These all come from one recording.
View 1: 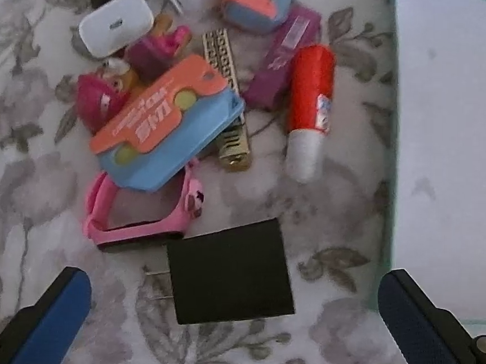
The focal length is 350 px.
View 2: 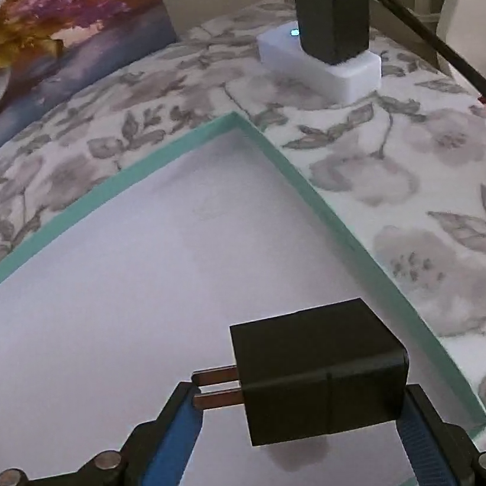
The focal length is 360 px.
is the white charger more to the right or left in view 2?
right
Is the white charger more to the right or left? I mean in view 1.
left
